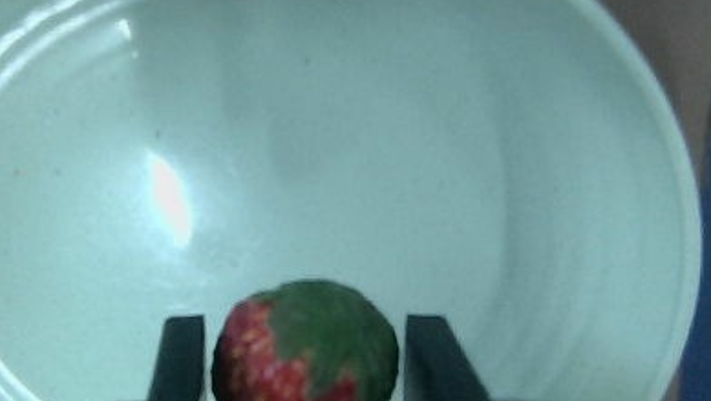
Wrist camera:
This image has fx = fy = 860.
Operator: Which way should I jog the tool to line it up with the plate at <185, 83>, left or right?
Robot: Left, as far as I can tell.
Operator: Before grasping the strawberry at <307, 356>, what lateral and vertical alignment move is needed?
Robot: It needs 0.1 cm to the left and 0.9 cm up.
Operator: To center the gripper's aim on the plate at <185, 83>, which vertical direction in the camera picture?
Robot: Needs to go up.
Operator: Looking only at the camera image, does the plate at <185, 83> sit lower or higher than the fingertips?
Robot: The plate at <185, 83> is higher in the camera image.
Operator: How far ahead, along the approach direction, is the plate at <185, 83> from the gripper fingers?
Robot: 3.7 cm along the approach axis.
